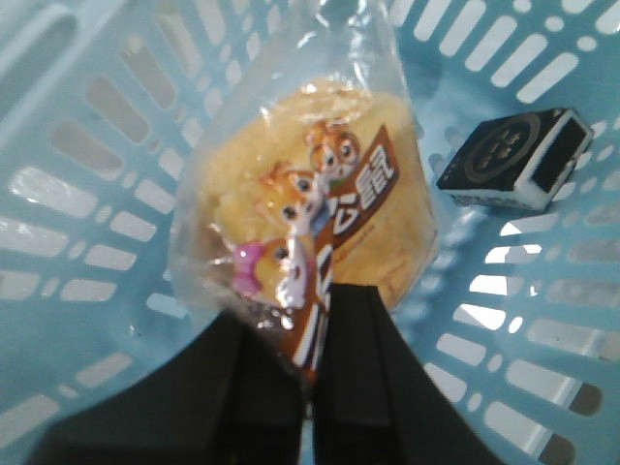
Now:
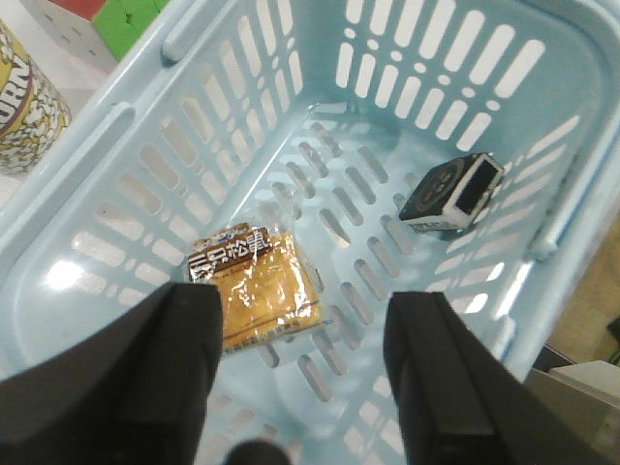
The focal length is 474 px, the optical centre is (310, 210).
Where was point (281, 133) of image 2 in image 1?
hidden
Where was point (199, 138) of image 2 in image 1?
[181, 70]
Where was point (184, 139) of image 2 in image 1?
[160, 72]
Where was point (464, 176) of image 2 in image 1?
[544, 140]
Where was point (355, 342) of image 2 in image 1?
hidden
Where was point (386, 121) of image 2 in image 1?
[424, 59]
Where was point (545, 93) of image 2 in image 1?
out of view
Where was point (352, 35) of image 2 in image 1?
out of view
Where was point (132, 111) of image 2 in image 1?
[72, 23]
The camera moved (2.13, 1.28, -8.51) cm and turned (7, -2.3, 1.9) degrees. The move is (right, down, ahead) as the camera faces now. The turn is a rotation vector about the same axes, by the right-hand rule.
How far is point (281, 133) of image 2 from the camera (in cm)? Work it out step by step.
In image 1: hidden, so can't triangulate
Estimated depth: about 41.7 cm
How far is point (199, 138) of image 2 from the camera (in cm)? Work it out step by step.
In image 1: (181, 70)
Lens distortion: small
Corrected for the turn = (181, 70) rotated by (-7, 2.3, -1.9) degrees = (201, 136)
Shift in x = 201 - 199 = 2 px, too small to triangulate
Estimated depth: about 30.2 cm
